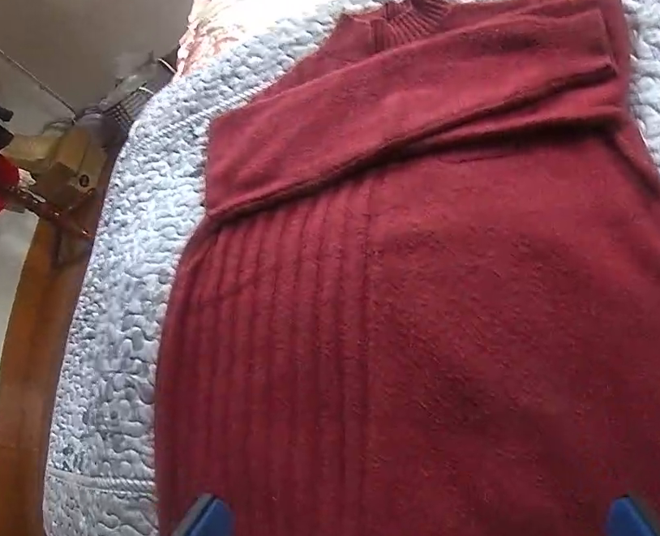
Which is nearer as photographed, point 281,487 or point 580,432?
point 580,432

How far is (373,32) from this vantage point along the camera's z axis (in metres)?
0.52

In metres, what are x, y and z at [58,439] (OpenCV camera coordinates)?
(-0.465, 0.254, 0.708)

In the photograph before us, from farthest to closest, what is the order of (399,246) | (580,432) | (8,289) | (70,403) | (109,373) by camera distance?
1. (8,289)
2. (70,403)
3. (109,373)
4. (399,246)
5. (580,432)

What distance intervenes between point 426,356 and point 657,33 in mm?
355

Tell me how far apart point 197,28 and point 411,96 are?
119.9cm

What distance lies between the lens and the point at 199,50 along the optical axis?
1.29 meters

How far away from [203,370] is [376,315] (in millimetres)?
179

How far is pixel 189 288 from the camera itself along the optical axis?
496 millimetres

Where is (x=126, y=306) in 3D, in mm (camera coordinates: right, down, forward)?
(-235, 34, 541)

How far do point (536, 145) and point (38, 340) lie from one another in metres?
2.41

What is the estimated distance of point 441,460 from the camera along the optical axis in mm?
309

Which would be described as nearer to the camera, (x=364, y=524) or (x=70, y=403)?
(x=364, y=524)

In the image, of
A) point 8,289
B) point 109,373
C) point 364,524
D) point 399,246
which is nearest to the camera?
point 364,524

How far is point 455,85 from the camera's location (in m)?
0.43

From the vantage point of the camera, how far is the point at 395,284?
37.9 cm

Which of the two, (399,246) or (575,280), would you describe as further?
(399,246)

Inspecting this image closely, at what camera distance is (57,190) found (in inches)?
89.48

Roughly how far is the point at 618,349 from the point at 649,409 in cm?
4.3

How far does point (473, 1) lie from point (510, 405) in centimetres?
42.3

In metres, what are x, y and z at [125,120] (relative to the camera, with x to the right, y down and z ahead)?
(-1.024, -0.758, 2.256)

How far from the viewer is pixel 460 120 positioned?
1.333 ft

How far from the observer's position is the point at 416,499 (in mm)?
308
